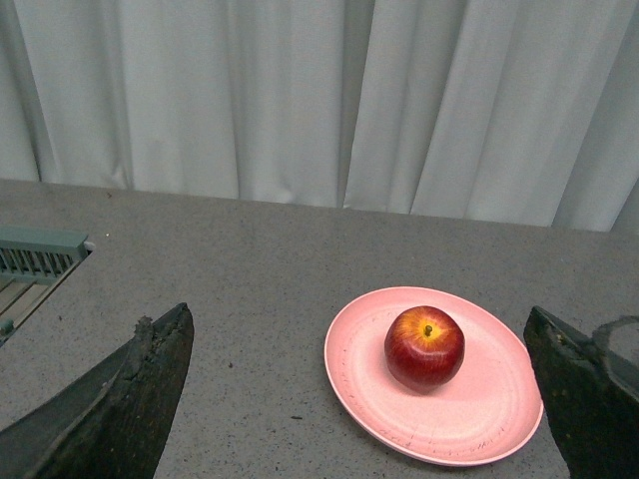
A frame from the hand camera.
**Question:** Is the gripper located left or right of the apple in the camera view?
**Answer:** left

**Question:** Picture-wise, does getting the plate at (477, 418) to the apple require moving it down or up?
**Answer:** up

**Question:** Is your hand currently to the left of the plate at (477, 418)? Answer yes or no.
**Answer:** yes

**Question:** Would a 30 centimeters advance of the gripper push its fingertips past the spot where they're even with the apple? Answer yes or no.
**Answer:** yes

